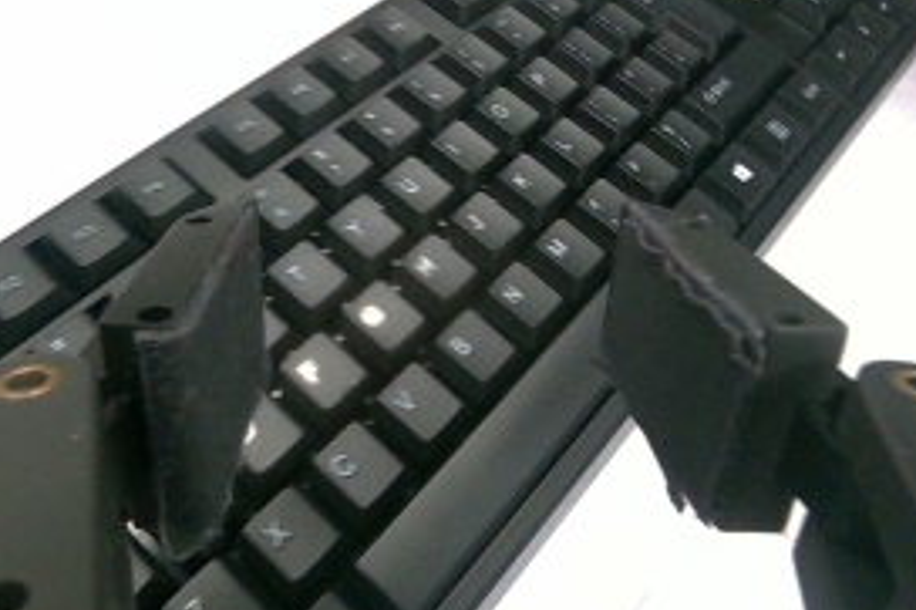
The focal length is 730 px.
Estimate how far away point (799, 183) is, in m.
0.208
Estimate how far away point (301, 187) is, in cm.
18.0
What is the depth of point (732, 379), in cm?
8.2
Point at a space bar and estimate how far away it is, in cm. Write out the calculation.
Position in the image: (419, 554)
Endpoints: (470, 441), (526, 489)
Apparent span = √((526 − 470)² + (489 − 441)²) = 74 px
True span ≈ 1.5 cm
Distance from the camera = focal length × true span / apparent span = 730 × 1.5 / 74 = 14.8 cm
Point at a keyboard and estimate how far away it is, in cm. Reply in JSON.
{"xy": [651, 62], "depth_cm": 21.8}
